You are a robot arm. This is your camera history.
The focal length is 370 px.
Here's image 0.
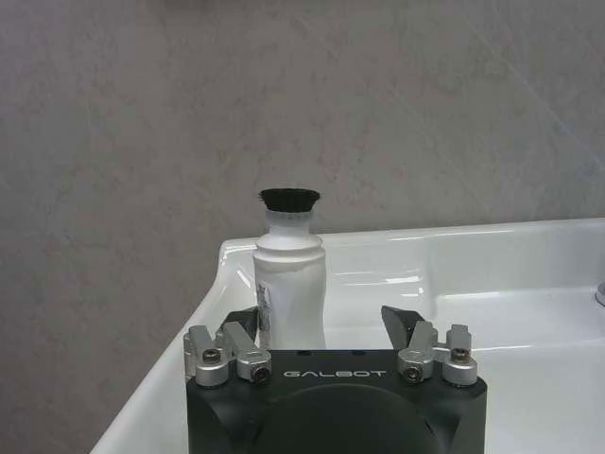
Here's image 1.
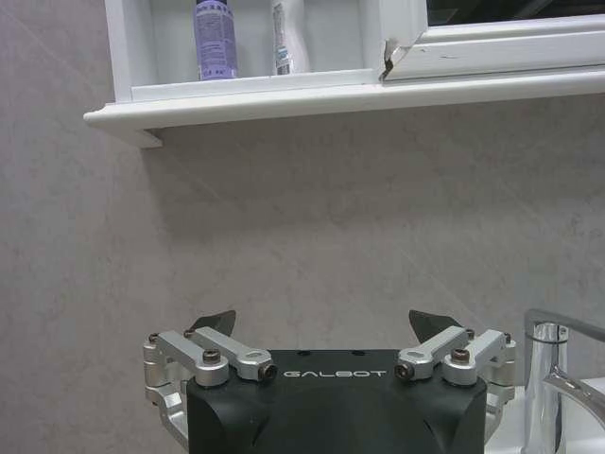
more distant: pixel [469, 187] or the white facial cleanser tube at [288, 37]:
pixel [469, 187]
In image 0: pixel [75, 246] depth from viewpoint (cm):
45.3
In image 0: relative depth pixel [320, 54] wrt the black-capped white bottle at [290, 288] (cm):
18.7
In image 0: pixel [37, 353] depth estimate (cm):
49.8
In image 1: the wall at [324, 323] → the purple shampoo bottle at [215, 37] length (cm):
37.2
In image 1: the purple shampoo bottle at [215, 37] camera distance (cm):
40.4
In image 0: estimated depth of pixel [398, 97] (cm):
38.4
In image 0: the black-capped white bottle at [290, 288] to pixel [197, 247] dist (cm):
27.7
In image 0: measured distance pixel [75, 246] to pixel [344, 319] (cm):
34.1
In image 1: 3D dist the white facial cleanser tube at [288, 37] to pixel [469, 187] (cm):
30.2
